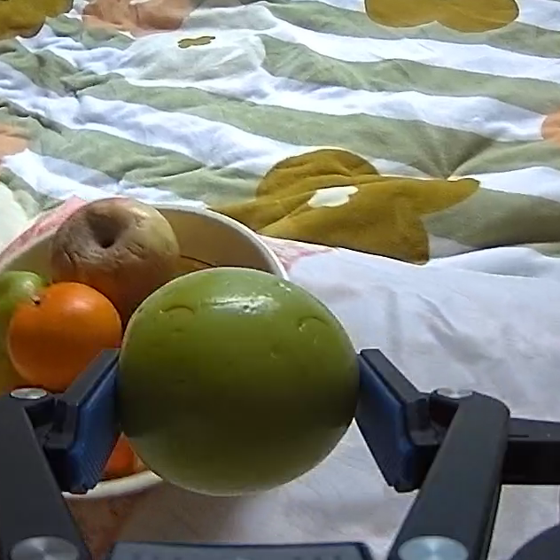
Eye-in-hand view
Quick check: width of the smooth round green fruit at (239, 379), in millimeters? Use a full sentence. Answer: From the image, the width of the smooth round green fruit at (239, 379) is estimated at 46 millimeters.
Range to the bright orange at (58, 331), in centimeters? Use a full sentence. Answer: In this image, the depth of the bright orange at (58, 331) is roughly 29.9 centimeters.
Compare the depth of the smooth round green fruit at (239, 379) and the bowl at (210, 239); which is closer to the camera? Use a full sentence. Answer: Of the smooth round green fruit at (239, 379) and the bowl at (210, 239), the one in front from the camera's view is the smooth round green fruit.
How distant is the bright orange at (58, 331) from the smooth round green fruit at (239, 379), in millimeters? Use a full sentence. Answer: The 3D distance between the smooth round green fruit at (239, 379) and the bright orange at (58, 331) comes to 204 millimeters.
